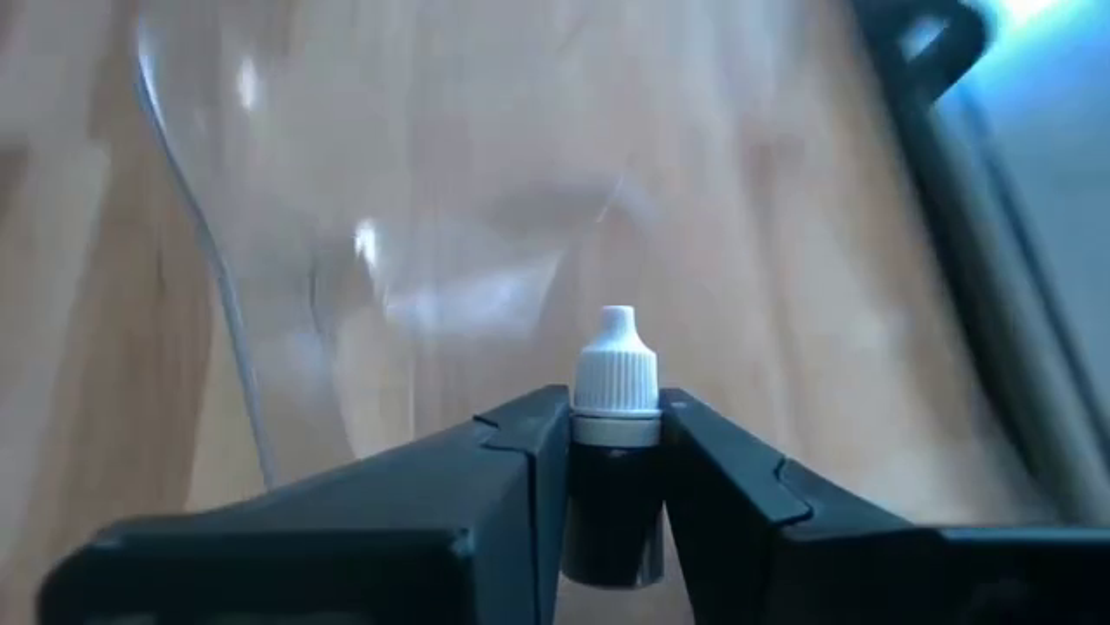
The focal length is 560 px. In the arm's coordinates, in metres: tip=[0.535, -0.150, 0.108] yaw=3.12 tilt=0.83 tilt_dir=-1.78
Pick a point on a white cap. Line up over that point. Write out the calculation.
White cap: at (618, 367)
Going straight down, the gripper lands at: (620, 407)
Offset right in the picture ≈ -0.004 m
Offset up in the picture ≈ 0.003 m
Picture right, in the arm's axes = (cos(yaw), sin(yaw)) = (cos(3.12), sin(3.12)) = (-1.000, 0.022)
Picture up, in the arm's axes = (-sin(yaw), cos(yaw)) = (-0.022, -1.000)
Move = offset right × picture right + offset up × picture up = -0.004 × (-1.000, 0.022) + 0.003 × (-0.022, -1.000) = (0.004, -0.003) m
New position = tip + move = (0.535, -0.150) + (0.004, -0.003) = (0.539, -0.153) m
Distance to move = √(0.004² + (-0.003)²) = 0.005 m
Lined up before moving (within 0.02 m)? 0.005 < 0.02, so yes
